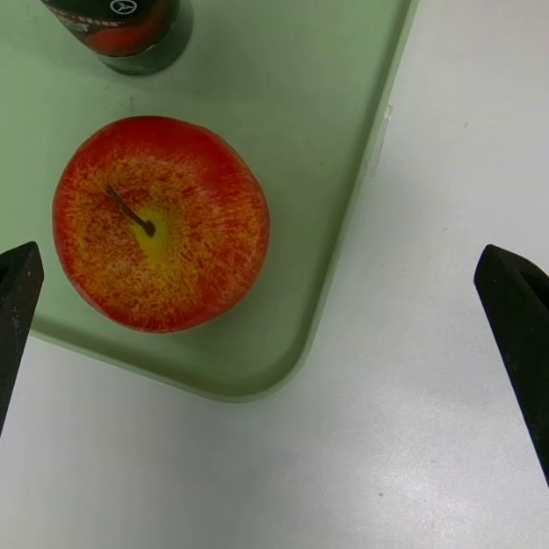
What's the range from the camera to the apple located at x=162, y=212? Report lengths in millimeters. Roughly 191 mm from the viewpoint.
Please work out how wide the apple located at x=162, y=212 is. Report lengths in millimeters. roughly 74 mm
